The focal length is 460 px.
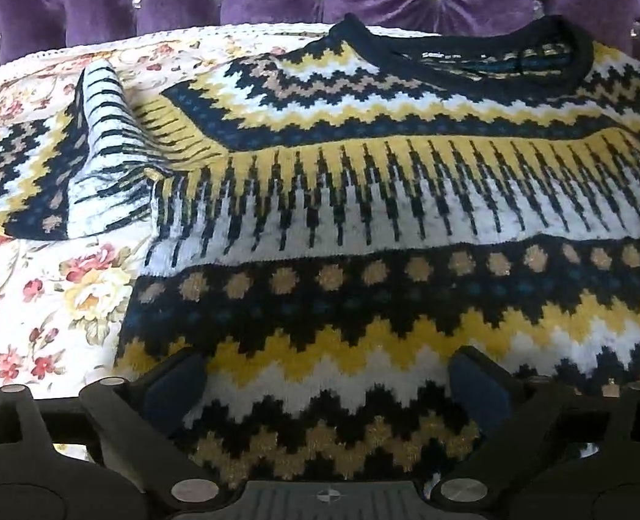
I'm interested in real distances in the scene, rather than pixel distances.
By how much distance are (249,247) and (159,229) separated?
4.4cm

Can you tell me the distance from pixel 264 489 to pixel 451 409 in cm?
8.3

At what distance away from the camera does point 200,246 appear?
0.180 m

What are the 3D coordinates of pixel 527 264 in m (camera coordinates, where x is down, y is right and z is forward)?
(0.002, 0.082, 0.166)

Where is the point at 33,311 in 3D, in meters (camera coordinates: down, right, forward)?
(0.023, -0.125, 0.169)

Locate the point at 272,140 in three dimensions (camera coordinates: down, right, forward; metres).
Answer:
(-0.063, -0.025, 0.233)

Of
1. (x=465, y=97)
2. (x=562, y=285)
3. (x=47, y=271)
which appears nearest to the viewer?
(x=562, y=285)

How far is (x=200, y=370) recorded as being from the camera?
0.425 ft

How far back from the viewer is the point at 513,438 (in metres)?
0.073

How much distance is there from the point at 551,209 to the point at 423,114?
9.9 cm

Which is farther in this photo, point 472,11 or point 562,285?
point 472,11

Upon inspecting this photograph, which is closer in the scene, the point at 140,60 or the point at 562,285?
the point at 562,285

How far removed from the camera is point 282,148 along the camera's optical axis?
228mm

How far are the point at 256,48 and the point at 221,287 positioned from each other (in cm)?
23.7

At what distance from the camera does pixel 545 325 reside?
5.77 inches

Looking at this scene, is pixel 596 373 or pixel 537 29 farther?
pixel 537 29

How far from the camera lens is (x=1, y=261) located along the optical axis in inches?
7.49

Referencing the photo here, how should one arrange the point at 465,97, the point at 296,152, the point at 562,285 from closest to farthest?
the point at 562,285 < the point at 296,152 < the point at 465,97

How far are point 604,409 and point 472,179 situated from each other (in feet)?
0.479

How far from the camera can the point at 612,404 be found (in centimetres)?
7.8

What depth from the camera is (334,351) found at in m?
0.146

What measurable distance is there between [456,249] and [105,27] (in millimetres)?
416

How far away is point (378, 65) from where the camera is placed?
0.956 ft
